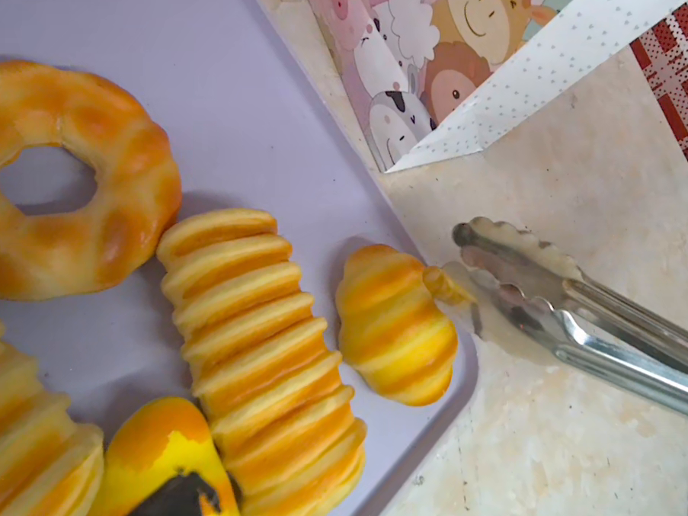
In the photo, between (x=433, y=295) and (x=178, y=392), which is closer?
(x=178, y=392)

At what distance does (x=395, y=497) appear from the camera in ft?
0.934

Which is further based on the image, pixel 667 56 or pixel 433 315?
pixel 667 56

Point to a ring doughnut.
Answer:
(30,180)

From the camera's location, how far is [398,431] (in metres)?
0.308

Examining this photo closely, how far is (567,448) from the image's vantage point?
0.361 m

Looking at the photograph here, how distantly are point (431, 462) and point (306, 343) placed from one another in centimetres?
11.6

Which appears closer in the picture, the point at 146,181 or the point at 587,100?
the point at 146,181

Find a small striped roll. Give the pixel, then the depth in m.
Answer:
(393, 326), 0.282 m

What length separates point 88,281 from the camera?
24.7 centimetres

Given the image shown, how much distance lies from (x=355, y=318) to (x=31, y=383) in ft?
0.460

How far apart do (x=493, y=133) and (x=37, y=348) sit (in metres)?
0.301

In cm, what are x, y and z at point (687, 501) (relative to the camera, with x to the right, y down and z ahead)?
(28.8, 19.2, 39.8)

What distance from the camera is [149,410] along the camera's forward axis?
23.7 centimetres

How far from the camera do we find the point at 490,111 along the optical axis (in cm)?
33.1

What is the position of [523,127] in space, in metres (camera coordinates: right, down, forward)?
(0.170, -0.115, 0.456)

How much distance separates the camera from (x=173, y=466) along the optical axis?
0.225m

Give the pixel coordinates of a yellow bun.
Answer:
(169,466)

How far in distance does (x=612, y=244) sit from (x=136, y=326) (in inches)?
16.05

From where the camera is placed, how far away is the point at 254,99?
1.098 feet
